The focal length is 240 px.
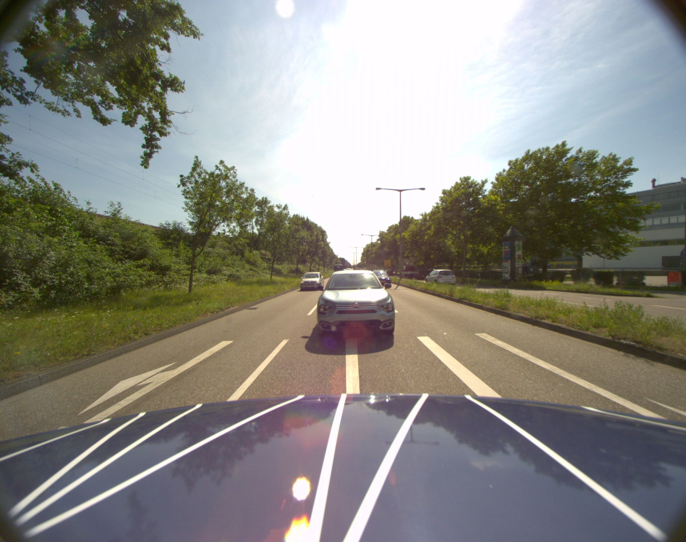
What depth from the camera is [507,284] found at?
2158cm

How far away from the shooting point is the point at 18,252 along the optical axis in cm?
859

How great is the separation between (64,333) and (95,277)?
6.50 metres

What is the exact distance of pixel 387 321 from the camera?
5.02 m

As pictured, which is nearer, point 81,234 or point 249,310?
point 249,310

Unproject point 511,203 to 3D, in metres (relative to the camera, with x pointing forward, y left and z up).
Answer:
(32.69, -22.64, 9.46)

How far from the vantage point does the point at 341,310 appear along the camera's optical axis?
4.96 m

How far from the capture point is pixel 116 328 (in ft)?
21.8

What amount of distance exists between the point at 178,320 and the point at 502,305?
10.4m

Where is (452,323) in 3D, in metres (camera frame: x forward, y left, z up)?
(7.06, -3.16, -1.46)

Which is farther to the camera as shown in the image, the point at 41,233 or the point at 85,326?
the point at 41,233

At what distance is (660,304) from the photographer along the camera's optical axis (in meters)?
11.3

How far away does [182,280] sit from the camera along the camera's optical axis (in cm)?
1515

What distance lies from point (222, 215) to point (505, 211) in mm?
29291

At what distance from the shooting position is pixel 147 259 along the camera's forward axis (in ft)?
51.2

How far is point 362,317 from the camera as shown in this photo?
192 inches

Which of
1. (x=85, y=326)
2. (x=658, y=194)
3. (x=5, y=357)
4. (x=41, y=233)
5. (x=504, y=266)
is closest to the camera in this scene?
(x=5, y=357)

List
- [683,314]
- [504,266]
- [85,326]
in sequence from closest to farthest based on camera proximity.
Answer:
[85,326], [683,314], [504,266]

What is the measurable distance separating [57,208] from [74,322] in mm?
12135

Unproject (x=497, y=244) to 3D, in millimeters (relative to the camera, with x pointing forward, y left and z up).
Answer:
(31009, -19682, 3688)

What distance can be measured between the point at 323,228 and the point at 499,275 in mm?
36038

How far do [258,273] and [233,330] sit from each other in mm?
22612

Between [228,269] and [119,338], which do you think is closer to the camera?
[119,338]
